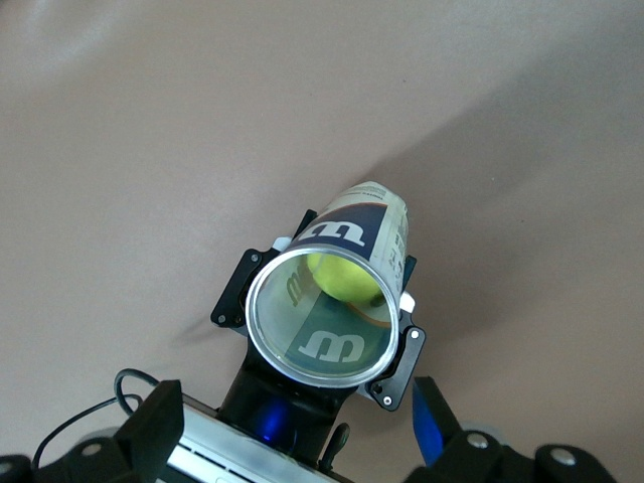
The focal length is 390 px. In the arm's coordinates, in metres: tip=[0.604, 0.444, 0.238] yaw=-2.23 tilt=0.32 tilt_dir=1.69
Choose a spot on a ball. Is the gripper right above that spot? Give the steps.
Ball: pixel (338, 277)
Where the gripper would land: (336, 295)
Offset right in the image ≈ 0.001 m
Offset up in the image ≈ 0.013 m
Image right, in the arm's axes = (cos(yaw), sin(yaw)) = (cos(-2.23), sin(-2.23)) = (-0.612, -0.790)
Image up, in the arm's axes = (-sin(yaw), cos(yaw)) = (0.790, -0.612)
Move = offset right × image right + offset up × image up = 0.001 × (-0.612, -0.790) + 0.013 × (0.790, -0.612) = (0.010, -0.009) m
Goal = tip + move = (0.604, 0.444) + (0.010, -0.009) = (0.614, 0.435) m
Distance to move = √(0.010² + (-0.009)²) = 0.013 m
Lined up (within 0.02 m)? 0.013 < 0.02, so yes
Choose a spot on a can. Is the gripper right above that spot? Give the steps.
Can: pixel (327, 339)
Where the gripper would land: (336, 295)
Offset right in the image ≈ 0.001 m
Offset up in the image ≈ -0.011 m
Image right, in the arm's axes = (cos(yaw), sin(yaw)) = (cos(-2.23), sin(-2.23)) = (-0.612, -0.790)
Image up, in the arm's axes = (-sin(yaw), cos(yaw)) = (0.790, -0.612)
Move = offset right × image right + offset up × image up = 0.001 × (-0.612, -0.790) + (-0.011) × (0.790, -0.612) = (-0.009, 0.006) m
Goal = tip + move = (0.604, 0.444) + (-0.009, 0.006) = (0.595, 0.450) m
Distance to move = √((-0.009)² + 0.006²) = 0.011 m
Lined up (within 0.02 m)? 0.011 < 0.02, so yes
